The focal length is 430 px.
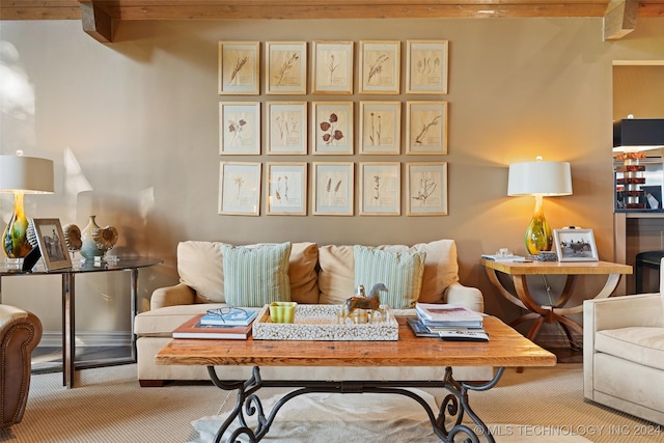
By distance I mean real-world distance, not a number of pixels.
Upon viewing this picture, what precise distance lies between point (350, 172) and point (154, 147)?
159 cm

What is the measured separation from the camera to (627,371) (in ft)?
7.18

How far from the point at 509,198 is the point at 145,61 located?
3125 millimetres

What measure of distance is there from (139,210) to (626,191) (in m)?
4.03

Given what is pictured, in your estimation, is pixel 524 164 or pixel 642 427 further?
pixel 524 164

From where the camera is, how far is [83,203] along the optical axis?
3.45 metres

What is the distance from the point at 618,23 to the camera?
322 centimetres

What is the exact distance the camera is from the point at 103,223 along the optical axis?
344cm

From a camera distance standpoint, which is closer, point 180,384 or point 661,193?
point 180,384

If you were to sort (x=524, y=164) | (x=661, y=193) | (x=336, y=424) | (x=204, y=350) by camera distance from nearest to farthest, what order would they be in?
(x=204, y=350), (x=336, y=424), (x=524, y=164), (x=661, y=193)

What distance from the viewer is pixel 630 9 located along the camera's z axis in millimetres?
3201

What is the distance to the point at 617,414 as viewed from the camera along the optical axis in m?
2.26

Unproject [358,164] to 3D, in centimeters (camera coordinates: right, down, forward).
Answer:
(21, -46, 342)

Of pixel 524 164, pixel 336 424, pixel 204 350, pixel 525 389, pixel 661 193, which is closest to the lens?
pixel 204 350

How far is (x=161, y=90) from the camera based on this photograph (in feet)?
11.3

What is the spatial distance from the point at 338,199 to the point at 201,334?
1932 millimetres

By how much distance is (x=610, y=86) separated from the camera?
3391mm

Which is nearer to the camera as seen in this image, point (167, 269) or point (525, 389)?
point (525, 389)

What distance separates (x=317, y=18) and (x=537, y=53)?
1.77 m

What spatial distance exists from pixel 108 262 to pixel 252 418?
161 cm

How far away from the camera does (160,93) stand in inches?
135

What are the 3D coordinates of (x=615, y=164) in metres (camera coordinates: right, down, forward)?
(2.64, -0.53, 3.97)

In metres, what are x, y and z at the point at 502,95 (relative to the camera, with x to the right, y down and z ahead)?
(1.36, -1.00, 3.41)
